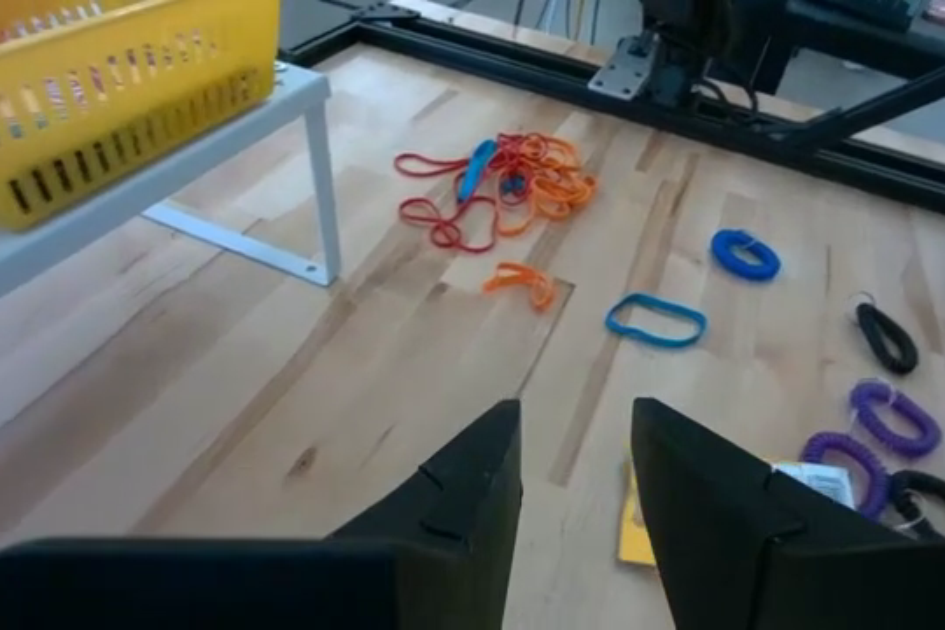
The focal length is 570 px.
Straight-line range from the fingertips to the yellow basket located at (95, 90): 19.3 cm.
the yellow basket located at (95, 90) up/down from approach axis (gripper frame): Up: 6.4 cm.
